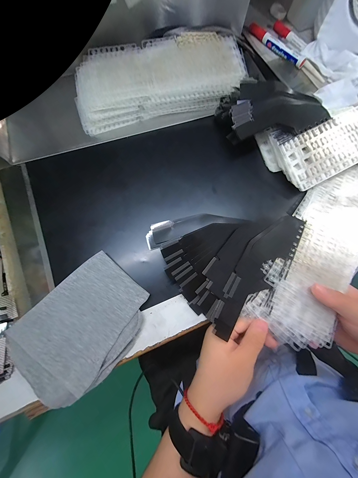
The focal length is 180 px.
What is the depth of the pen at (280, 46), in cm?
36.5
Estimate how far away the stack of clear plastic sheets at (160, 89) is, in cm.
30.0
